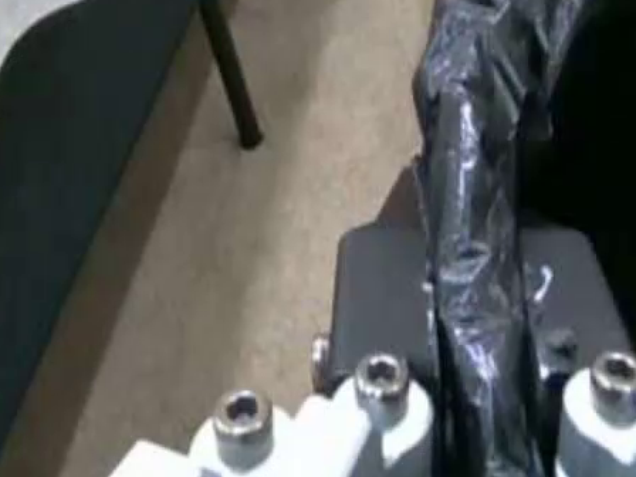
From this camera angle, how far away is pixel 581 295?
106 mm

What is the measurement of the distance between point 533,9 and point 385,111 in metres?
0.680

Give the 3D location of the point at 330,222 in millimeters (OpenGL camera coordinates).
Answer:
(15, 14, -730)

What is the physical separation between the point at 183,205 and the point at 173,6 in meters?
0.241

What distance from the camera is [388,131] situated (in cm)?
79.0

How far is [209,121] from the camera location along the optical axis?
2.927ft

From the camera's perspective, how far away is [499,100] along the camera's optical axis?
0.407ft

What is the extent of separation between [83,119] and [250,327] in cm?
25.4

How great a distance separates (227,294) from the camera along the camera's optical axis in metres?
0.712

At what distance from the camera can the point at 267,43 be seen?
964 mm

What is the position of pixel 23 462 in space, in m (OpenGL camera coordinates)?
(-0.264, -0.151, -0.660)

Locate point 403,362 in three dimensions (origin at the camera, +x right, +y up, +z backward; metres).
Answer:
(0.012, -0.013, -0.096)

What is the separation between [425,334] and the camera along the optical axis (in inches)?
3.94

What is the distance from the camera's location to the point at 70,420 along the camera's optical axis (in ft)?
2.202

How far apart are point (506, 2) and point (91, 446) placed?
1.943ft

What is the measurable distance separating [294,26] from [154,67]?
429 mm

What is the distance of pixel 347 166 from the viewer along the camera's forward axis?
77.3 centimetres
